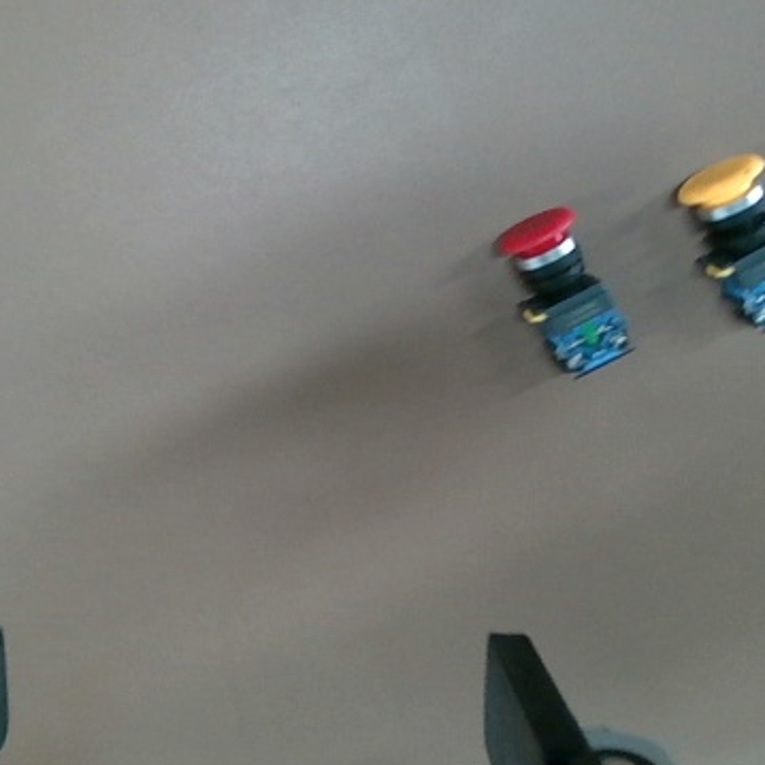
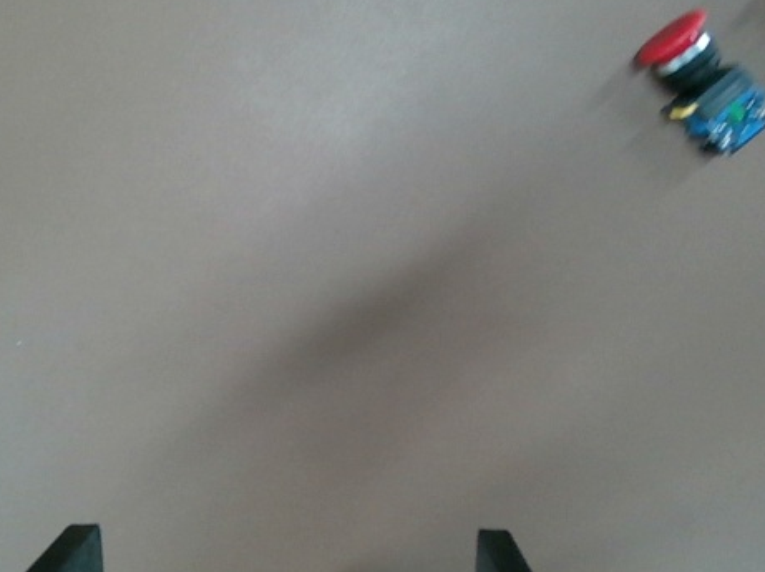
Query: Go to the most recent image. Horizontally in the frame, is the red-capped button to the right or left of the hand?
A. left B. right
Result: B
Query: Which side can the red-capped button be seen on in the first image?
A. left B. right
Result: B
